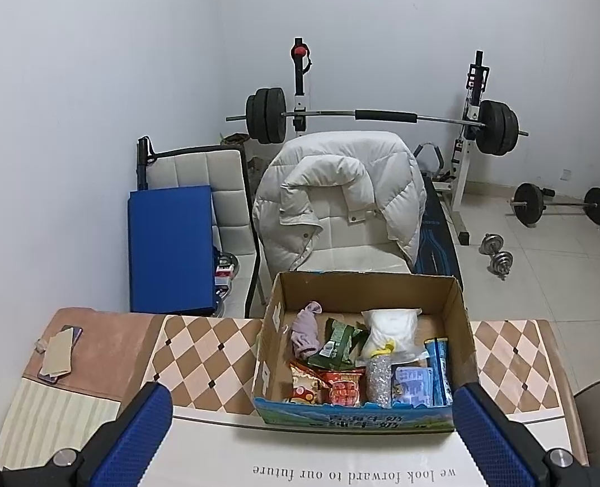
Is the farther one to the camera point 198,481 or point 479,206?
point 479,206

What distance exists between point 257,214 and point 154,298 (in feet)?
1.469

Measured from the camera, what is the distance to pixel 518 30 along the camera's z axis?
1.466 meters

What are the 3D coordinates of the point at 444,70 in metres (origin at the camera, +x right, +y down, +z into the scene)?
(0.841, -1.063, 1.738)

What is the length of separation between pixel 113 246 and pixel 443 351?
97.4cm

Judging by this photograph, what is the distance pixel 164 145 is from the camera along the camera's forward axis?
4.198ft

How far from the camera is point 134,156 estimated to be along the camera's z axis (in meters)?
1.074

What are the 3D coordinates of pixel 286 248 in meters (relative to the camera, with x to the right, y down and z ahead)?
(-0.046, 0.018, 1.211)

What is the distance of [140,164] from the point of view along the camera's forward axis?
3.635ft

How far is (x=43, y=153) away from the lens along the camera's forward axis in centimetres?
65.5

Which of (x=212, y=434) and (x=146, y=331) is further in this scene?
(x=146, y=331)

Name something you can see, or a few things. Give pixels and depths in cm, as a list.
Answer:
- checkered table [207,351]: 62.4 cm
- pink cloth [306,331]: 58.4 cm
- white bag [389,329]: 55.5 cm
- cardboard box [358,351]: 58.7 cm

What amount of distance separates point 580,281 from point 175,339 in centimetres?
216.1

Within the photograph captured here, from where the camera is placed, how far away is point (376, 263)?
119.9 cm

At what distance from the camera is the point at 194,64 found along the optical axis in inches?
57.16

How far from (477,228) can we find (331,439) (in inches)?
74.35

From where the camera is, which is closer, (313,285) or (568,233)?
(313,285)

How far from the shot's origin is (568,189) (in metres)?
2.096
